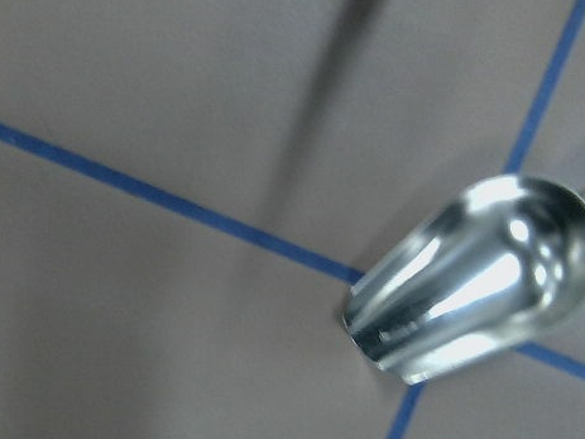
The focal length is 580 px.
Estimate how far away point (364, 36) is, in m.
0.36
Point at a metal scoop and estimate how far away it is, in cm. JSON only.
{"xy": [488, 273], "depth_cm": 34.5}
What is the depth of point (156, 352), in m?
0.36
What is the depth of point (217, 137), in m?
0.35
